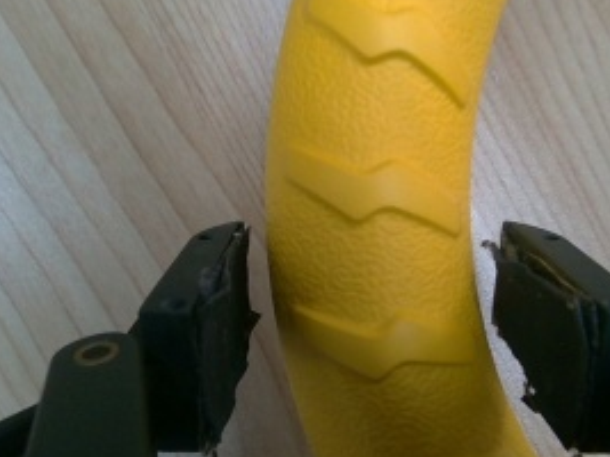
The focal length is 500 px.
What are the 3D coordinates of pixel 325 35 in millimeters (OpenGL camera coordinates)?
(4, 32, -83)

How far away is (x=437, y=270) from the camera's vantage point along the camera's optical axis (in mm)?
82

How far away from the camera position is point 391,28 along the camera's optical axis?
0.261 ft

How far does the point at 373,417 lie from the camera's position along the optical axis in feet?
0.268

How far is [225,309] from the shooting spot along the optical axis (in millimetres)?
79

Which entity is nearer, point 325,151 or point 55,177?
point 325,151

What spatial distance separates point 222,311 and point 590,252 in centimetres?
9.4

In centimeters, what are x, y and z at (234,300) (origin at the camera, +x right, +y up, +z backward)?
(-1.2, -1.2, -8.3)

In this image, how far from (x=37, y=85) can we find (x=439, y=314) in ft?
0.353

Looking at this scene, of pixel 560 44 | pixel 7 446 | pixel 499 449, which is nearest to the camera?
pixel 7 446

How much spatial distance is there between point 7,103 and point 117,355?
0.088m

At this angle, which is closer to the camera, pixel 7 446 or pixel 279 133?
pixel 7 446

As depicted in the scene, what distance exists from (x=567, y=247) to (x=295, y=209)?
47 mm

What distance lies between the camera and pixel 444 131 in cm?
8.3

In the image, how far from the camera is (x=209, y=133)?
12.2 cm

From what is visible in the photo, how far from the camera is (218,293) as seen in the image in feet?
0.250

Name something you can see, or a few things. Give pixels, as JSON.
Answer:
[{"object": "yellow ring", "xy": [378, 172]}]

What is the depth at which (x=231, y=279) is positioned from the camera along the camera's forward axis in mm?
82
